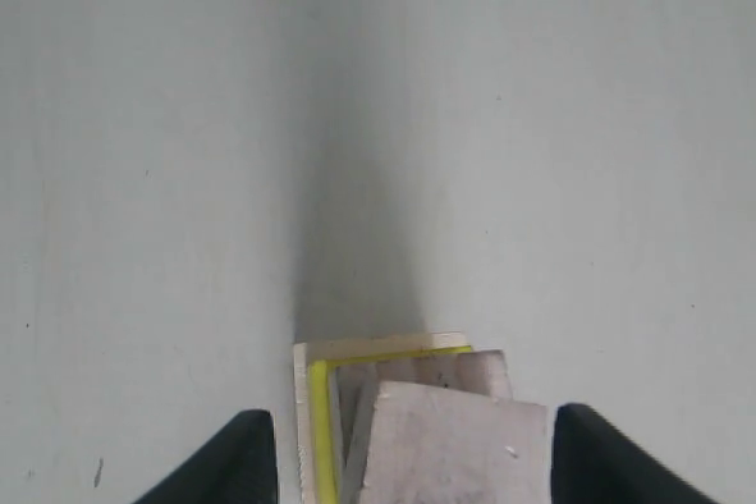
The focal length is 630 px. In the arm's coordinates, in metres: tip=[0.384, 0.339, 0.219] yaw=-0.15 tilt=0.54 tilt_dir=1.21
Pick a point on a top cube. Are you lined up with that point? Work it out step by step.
Top cube: pixel (441, 489)
Going straight down, the gripper lands at: (403, 449)
Error right in the picture: about 0.008 m
Error up in the picture: about -0.008 m
Picture right, in the arm's axes = (cos(yaw), sin(yaw)) = (cos(-0.15), sin(-0.15)) = (0.989, -0.149)
Picture up, in the arm's axes = (-sin(yaw), cos(yaw)) = (0.149, 0.989)
Move = error right * picture right + error up * picture up = 0.008 * (0.989, -0.149) + (-0.008) * (0.149, 0.989) = (0.007, -0.009) m
Target = tip + move = (0.384, 0.339) + (0.007, -0.009) = (0.391, 0.330) m
Length of the move = sqrt(0.007^2 + (-0.009)^2) = 0.011 m
Lined up (within 0.02 m)? 0.011 < 0.02, so yes
